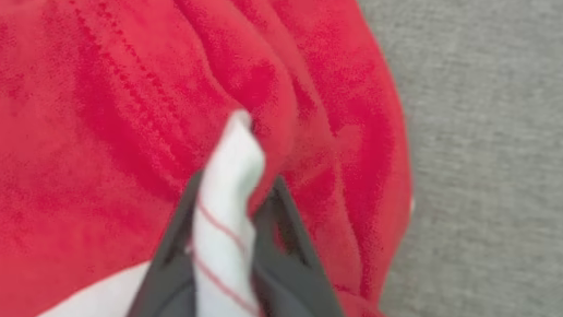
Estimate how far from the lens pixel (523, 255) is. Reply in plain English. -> Looking through the camera, pixel (523, 255) is about 12.4 cm away.
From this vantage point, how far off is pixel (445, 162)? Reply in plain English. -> Relative to the camera, pixel (445, 162) sits at a depth of 13.3 cm.
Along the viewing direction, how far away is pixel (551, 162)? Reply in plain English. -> Pixel (551, 162) has a depth from the camera of 13.0 cm.
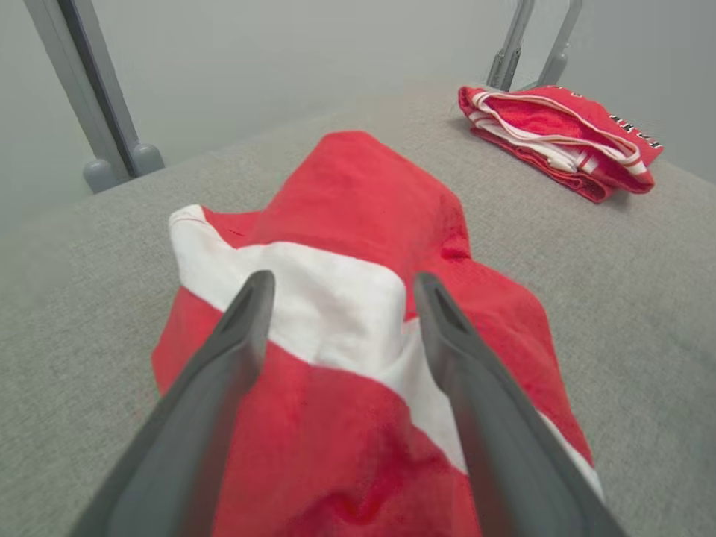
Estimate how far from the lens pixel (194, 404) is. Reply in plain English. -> Looking through the camera, pixel (194, 404) is about 6.5 cm away.
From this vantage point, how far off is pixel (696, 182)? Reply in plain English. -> Relative to the camera, pixel (696, 182) sits at a depth of 36.1 cm.
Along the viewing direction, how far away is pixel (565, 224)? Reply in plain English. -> Pixel (565, 224) has a depth from the camera of 28.3 cm.
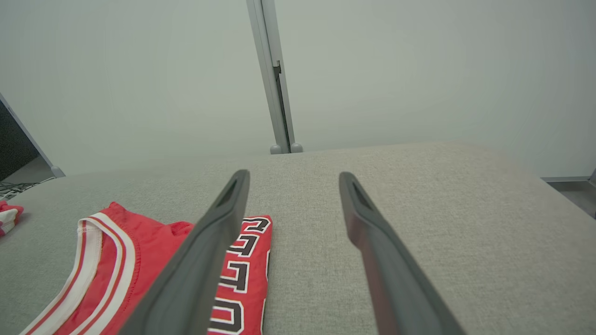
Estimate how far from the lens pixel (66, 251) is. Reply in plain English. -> Looking through the camera, pixel (66, 251) is about 29.3 cm away.
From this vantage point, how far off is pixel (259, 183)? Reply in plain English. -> Relative to the camera, pixel (259, 183) sits at a depth of 36.6 cm.
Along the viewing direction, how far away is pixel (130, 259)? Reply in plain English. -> Pixel (130, 259) has a depth from the camera of 21.3 cm.
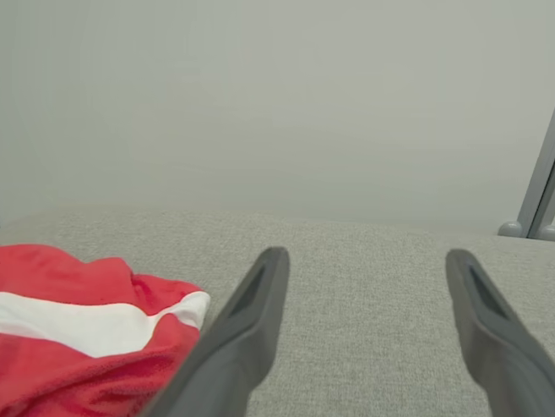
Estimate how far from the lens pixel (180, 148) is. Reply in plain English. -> Looking through the camera, pixel (180, 148) is about 73.3 cm away.
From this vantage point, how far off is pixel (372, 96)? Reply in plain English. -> Relative to the camera, pixel (372, 96) sits at a depth of 61.3 cm.
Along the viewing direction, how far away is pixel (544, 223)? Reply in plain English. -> Pixel (544, 223) has a depth from the camera of 63.4 cm.
